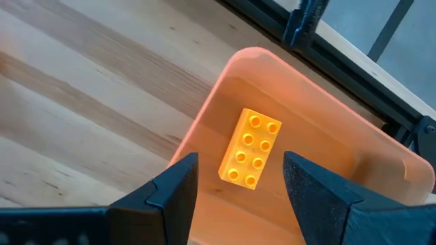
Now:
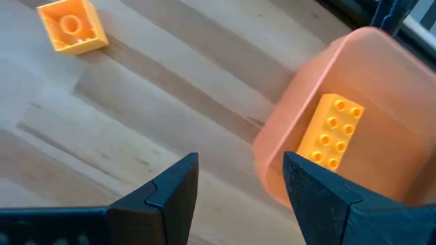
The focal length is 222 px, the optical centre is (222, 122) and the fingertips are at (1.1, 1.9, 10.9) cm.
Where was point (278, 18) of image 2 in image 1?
[193, 30]
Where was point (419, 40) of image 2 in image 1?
[334, 51]
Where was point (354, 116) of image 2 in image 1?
[270, 132]
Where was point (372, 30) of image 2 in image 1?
[260, 50]
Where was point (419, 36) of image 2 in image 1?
[336, 46]
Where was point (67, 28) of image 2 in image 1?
out of view
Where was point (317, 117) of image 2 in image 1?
[236, 133]
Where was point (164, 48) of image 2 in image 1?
[66, 65]
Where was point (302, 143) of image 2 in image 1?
[223, 160]
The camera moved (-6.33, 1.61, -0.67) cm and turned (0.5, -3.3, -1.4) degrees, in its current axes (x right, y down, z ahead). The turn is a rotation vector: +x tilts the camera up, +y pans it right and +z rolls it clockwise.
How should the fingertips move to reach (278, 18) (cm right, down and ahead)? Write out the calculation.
Same point in image 1: (193, 30)
Lens distortion: small
With the camera's turn undone = (193, 30) rotated by (-0.5, 3.3, 1.4) degrees = (208, 32)
Parallax in x = 208 − 278 = -70 px
Pixels from centre = 208 − 222 = -14 px
Depth = (focal length × move right − pixels from centre × move ahead) / parallax = (222 × (-6.33) − (-14) × (-0.67)) / (-70) = (-1405.26 − 9.38) / (-70) = -1414.64 / (-70) = 20.2 cm
Right of the camera ≈ 5.2 cm
Down from the camera ≈ -9.7 cm
Offset = (right, down, depth) − fingertips = (5.2, -9.7, 20.2) − (1.1, 1.9, 10.9) = (4.1, -11.6, 9.3) cm
If I closed now, would that point be between the fingertips? no
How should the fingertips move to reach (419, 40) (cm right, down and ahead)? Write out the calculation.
Same point in image 1: (334, 51)
Lens distortion: small
With the camera's turn undone = (334, 51) rotated by (-0.5, 3.3, 1.4) degrees = (352, 54)
Parallax in x = 352 − 419 = -67 px
Pixels from centre = 352 − 222 = 130 px
Depth = (focal length × move right − pixels from centre × move ahead) / parallax = (222 × (-6.33) − 130 × (-0.67)) / (-67) = (-1405.26 − (-87.1)) / (-67) = -1318.16 / (-67) = 19.7 cm
Right of the camera ≈ 17.7 cm
Down from the camera ≈ -7.4 cm
Offset = (right, down, depth) − fingertips = (17.7, -7.4, 19.7) − (1.1, 1.9, 10.9) = (16.6, -9.3, 8.8) cm
If I closed now, would that point be between the fingertips? no
